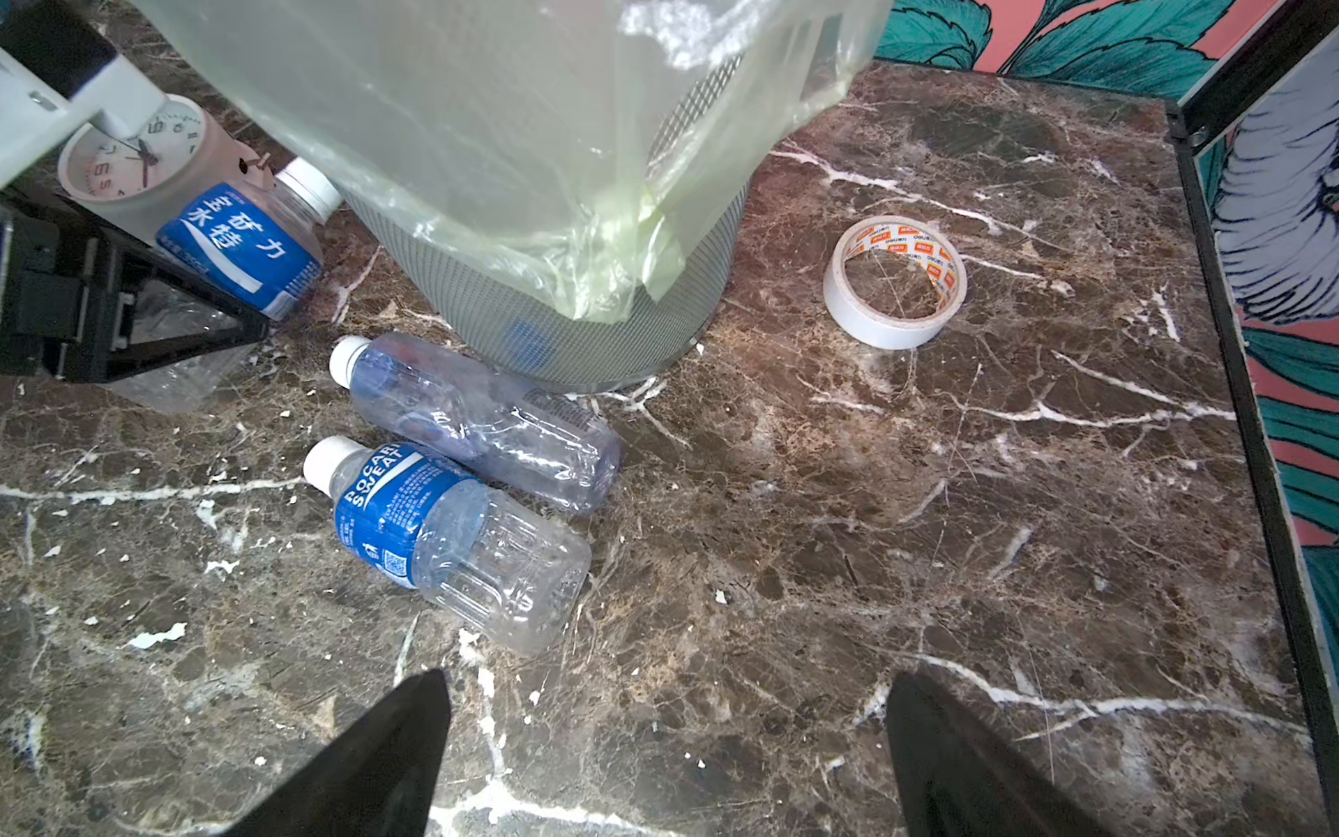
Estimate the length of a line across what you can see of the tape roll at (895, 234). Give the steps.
True size: about 9.6 cm
Edge pixels: (865, 342), (923, 225)
Size in pixels = sqrt((923 - 865)^2 + (342 - 225)^2) = 131 px
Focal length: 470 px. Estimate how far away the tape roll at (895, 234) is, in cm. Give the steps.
Distance from the camera = focal length * true size / size in pixels = 470 * 9.6 / 131 = 34.4 cm
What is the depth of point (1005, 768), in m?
0.06
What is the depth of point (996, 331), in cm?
33.6
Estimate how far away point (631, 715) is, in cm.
25.4
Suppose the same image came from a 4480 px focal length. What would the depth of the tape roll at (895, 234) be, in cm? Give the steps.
Distance from the camera = focal length * true size / size in pixels = 4480 * 9.6 / 131 = 328.3 cm
